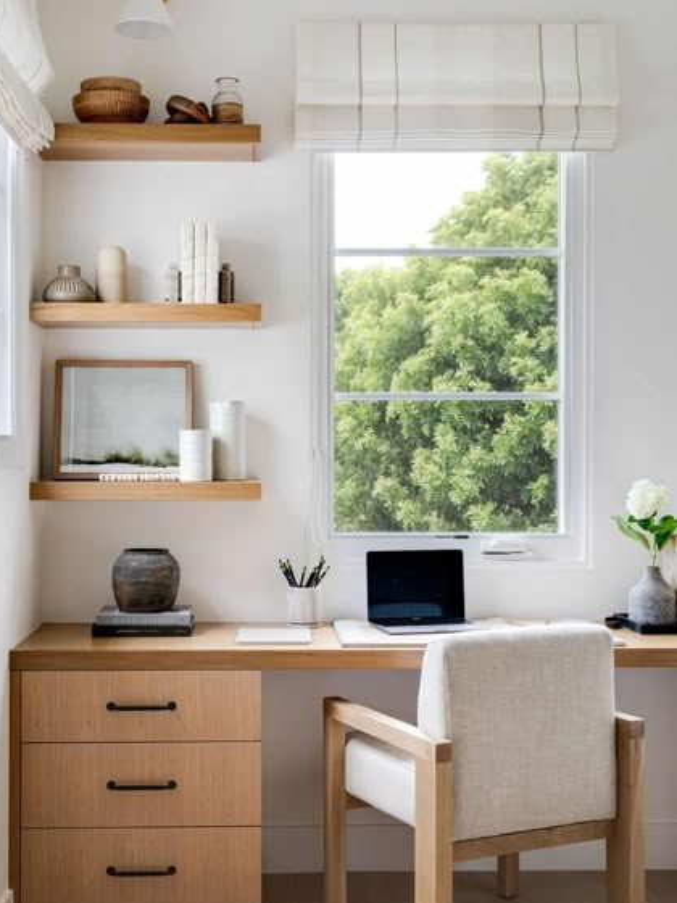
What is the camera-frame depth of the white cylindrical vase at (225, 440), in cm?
326.4
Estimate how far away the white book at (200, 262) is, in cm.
322.3
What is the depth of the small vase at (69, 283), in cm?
322.1
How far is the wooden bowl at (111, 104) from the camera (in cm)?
321.5
